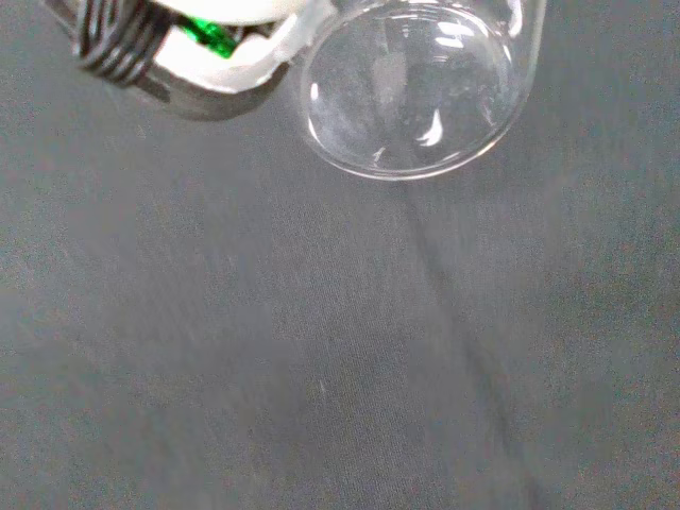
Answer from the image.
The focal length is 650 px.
1. Tell me how far into the scene the surface at <12, 445> sits, measured from the camera.
About 19.7 cm.
2. What is the true 3D distance from the surface at <530, 289> to the surface at <194, 345>?
About 11.1 cm.
3. How far is the surface at <74, 301> away from the surface at <119, 266>?
About 1.9 cm.
4. So how far away from us is the surface at <74, 301> in this picture?
About 22.6 cm.
5. Checking: how far is the surface at <530, 289> from my camera right now?
About 21.2 cm.
